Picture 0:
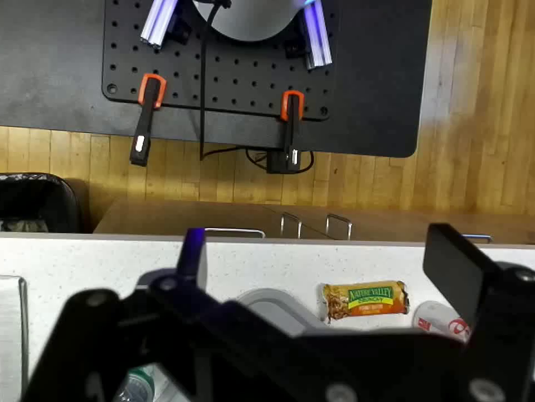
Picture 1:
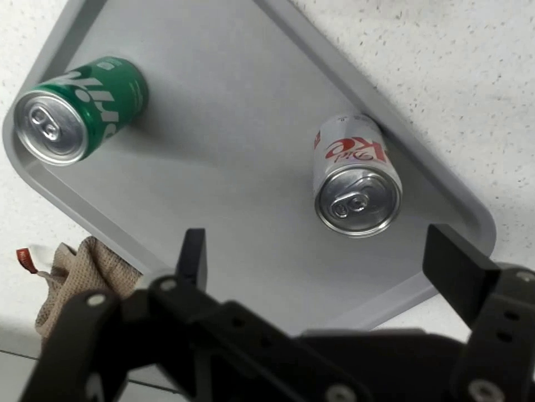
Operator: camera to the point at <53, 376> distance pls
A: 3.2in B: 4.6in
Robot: A
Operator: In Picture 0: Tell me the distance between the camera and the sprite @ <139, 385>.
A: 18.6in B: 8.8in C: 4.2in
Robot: A
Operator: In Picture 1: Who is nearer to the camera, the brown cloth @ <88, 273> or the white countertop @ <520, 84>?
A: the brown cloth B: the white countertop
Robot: B
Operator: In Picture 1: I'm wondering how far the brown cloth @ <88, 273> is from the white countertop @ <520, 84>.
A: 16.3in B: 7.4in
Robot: A
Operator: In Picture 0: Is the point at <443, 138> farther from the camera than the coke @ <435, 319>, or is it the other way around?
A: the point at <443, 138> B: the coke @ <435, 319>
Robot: A
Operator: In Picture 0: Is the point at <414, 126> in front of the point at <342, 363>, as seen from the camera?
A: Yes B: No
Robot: B
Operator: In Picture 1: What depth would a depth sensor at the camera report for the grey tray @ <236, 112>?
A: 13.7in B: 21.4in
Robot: A
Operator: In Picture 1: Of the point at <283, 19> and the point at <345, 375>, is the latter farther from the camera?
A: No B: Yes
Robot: A
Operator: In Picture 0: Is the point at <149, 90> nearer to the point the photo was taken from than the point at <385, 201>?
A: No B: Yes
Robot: B
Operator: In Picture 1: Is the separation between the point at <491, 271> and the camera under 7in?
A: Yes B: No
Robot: A
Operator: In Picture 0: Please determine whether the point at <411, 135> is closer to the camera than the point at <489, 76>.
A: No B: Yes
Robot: B
